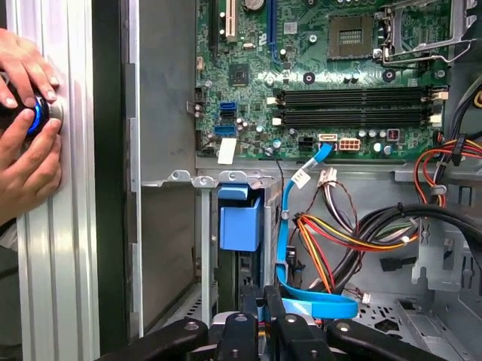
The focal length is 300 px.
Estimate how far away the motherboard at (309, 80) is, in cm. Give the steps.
Actual size ≈ 24.4 cm
Endpoints: (196, 80), (446, 80)
Size in the image = 446 - 196 = 250 px
Depth = focal length × actual size / size in the image = 300 × 24.4 / 250 = 29.3 cm
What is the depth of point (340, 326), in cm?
10.8
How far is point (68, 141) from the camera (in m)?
0.384
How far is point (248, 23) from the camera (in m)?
0.307
